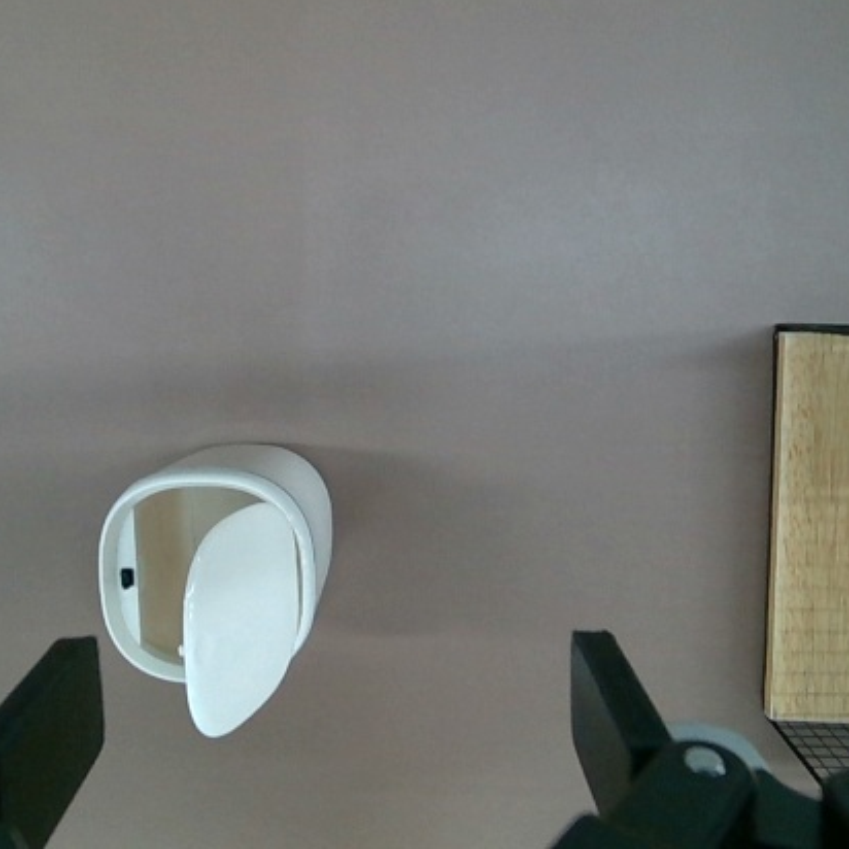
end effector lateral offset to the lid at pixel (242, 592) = Left by 8.3 centimetres
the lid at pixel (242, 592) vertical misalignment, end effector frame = Down by 12.8 centimetres
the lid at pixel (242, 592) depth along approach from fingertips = 30.5 centimetres
